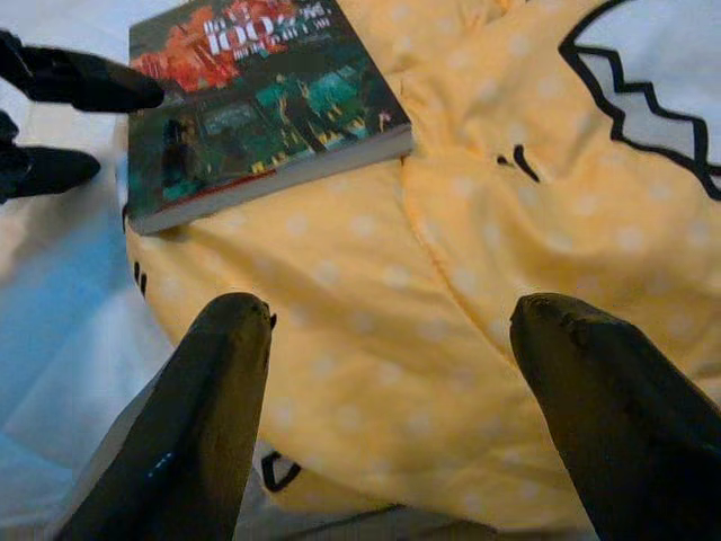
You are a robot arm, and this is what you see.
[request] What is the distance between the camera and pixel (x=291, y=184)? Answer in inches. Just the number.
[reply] 8.8
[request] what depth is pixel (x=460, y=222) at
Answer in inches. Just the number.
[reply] 8.1
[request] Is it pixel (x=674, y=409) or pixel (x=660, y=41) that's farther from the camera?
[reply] pixel (x=660, y=41)
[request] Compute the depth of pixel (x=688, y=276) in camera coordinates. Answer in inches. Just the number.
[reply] 7.9
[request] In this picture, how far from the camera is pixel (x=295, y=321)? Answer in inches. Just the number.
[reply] 8.1
